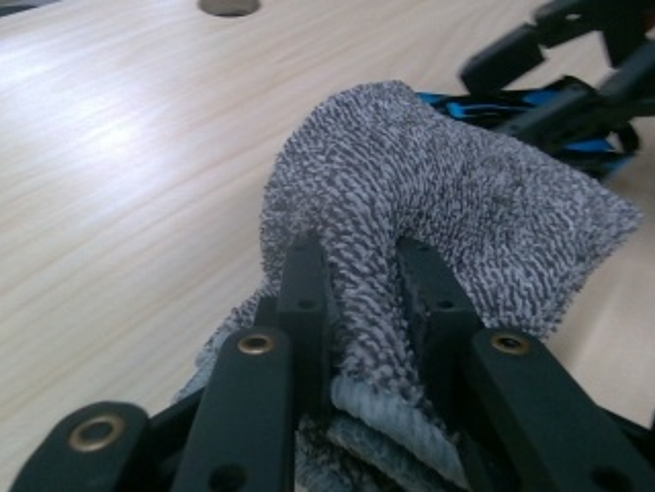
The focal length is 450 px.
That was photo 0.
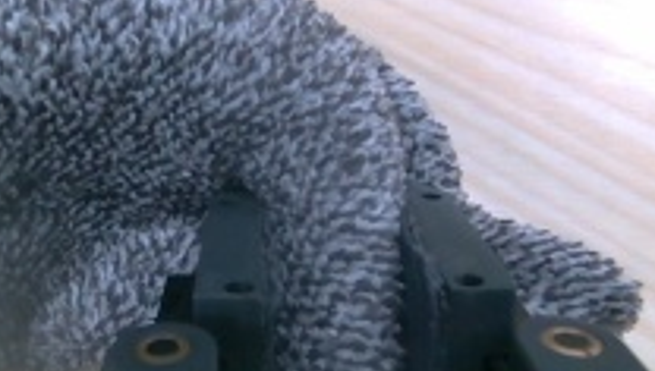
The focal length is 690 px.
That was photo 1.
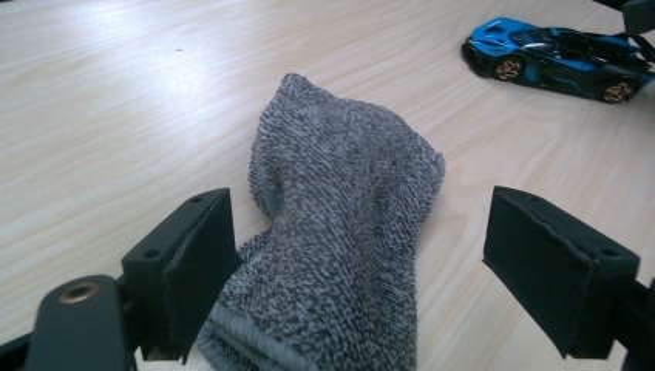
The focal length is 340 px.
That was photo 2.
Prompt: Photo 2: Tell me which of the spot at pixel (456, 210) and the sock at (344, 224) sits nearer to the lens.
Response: The sock at (344, 224) is nearer the lens.

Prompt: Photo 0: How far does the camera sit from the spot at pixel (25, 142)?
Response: 22.8 cm or so.

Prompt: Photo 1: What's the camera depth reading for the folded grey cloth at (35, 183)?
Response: That's 7.9 cm.

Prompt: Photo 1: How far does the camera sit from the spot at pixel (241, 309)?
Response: I'd estimate 6.6 cm.

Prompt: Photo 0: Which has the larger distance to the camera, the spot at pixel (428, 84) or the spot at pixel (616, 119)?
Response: Farther: the spot at pixel (428, 84)

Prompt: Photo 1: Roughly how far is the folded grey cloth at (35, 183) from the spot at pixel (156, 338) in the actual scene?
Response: About 2.7 cm apart.

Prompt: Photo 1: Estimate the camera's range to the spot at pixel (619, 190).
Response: The spot at pixel (619, 190) sits about 14.5 cm away.

